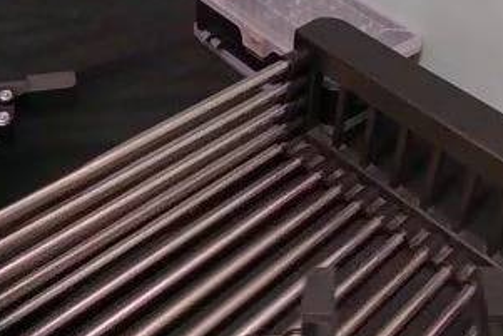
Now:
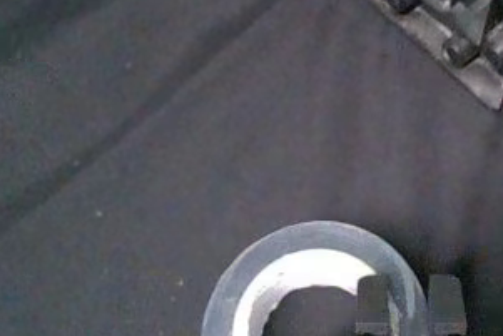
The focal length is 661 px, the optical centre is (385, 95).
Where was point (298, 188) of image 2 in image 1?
out of view
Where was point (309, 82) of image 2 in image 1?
out of view
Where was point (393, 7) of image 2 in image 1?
out of view
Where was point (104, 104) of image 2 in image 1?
out of view
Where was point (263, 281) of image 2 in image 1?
out of view
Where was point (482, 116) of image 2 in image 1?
out of view
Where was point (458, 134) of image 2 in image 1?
out of view
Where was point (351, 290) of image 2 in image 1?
out of view
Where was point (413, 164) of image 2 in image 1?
out of view
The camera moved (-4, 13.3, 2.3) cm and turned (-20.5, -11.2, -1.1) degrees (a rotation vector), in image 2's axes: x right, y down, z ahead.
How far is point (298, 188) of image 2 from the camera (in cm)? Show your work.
Same point in image 1: out of view, so can't triangulate
Estimated depth ≈ 22.2 cm
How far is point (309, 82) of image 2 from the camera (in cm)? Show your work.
Same point in image 1: out of view, so can't triangulate
Estimated depth ≈ 24.4 cm
